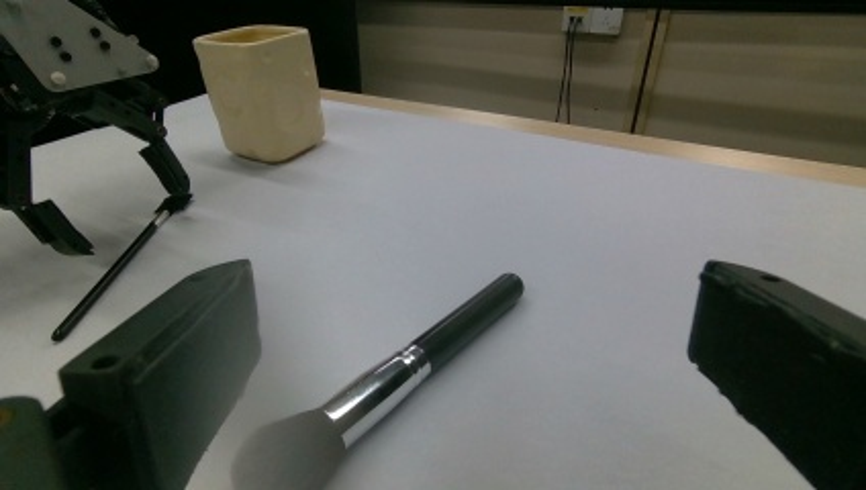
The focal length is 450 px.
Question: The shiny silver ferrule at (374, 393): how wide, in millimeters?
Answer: 18 mm.

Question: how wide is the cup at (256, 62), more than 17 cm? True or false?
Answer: False.

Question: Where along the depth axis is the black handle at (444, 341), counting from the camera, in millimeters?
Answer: 210 mm.

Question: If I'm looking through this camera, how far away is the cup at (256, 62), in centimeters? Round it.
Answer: 37 cm.

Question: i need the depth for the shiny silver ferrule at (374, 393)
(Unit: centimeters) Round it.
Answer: 18 cm.

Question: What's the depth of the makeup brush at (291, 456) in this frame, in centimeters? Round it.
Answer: 17 cm.

